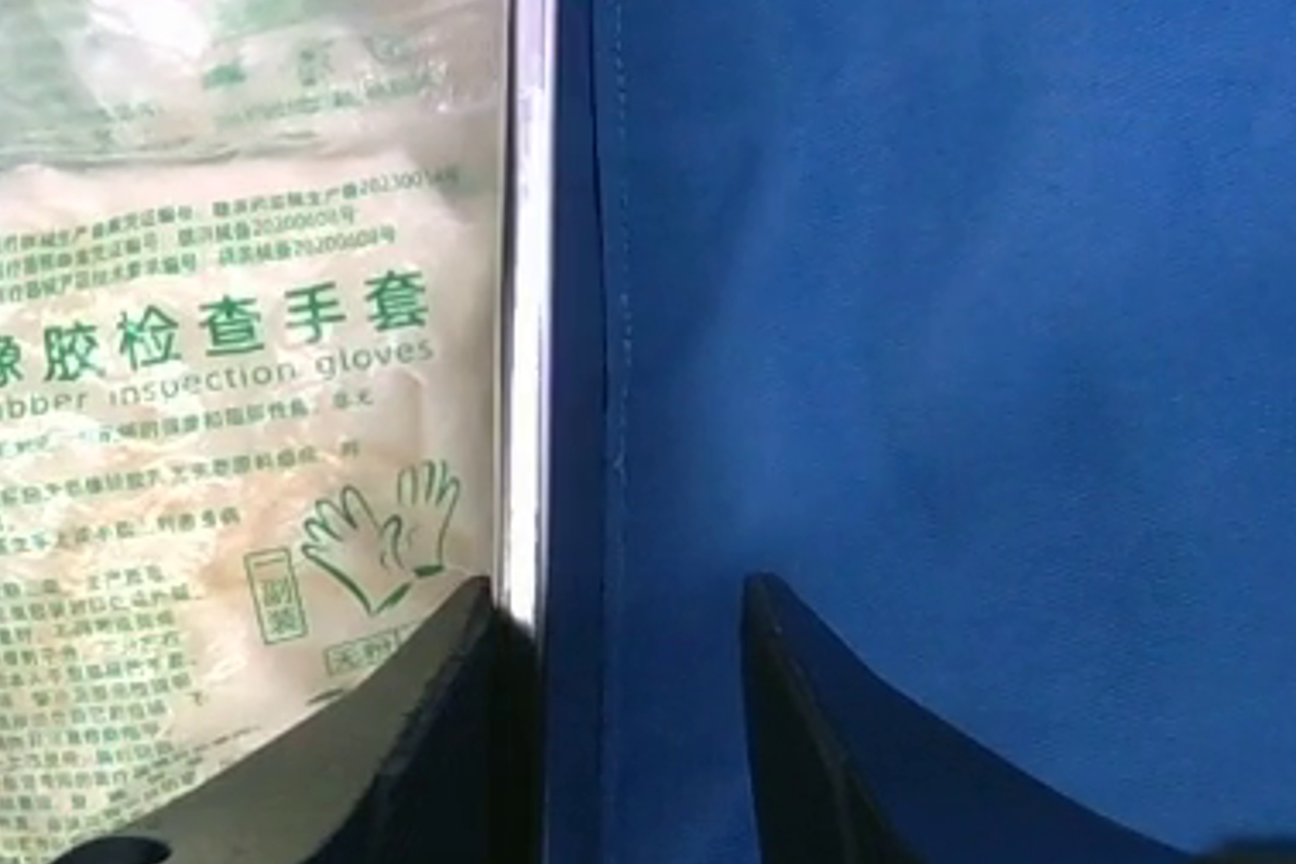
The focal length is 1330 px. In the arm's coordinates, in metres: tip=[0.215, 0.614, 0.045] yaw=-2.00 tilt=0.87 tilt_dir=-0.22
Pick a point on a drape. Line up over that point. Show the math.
Drape: at (1164, 241)
Where the gripper would land: (647, 606)
Offset right in the picture ≈ 0.059 m
Offset up in the picture ≈ 0.042 m
Picture right, in the arm's axes = (cos(yaw), sin(yaw)) = (cos(-2.00), sin(-2.00)) = (-0.416, -0.909)
Picture up, in the arm's axes = (-sin(yaw), cos(yaw)) = (0.909, -0.416)
Move = offset right * picture right + offset up * picture up = 0.059 * (-0.416, -0.909) + 0.042 * (0.909, -0.416) = (0.014, -0.071) m
New position = tip + move = (0.215, 0.614) + (0.014, -0.071) = (0.229, 0.543) m
Distance to move = sqrt(0.014^2 + (-0.071)^2) = 0.072 m
Lined up before moving (within 0.02 m)? 0.072 >= 0.02, so no
